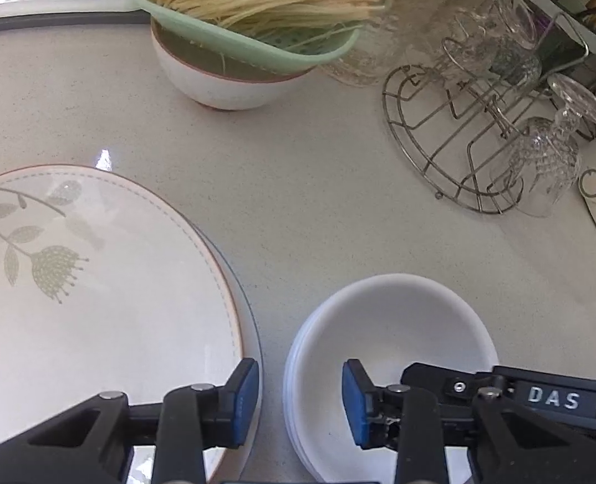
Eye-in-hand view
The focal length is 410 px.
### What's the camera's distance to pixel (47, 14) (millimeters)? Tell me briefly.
About 270 mm from the camera.

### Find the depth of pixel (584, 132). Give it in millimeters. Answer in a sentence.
Pixel (584, 132) sits about 509 mm away.

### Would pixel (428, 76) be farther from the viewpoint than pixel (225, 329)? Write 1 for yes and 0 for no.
1

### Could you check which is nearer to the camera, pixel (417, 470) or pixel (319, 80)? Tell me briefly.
Pixel (417, 470), I think.

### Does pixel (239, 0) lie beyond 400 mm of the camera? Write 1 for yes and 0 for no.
0

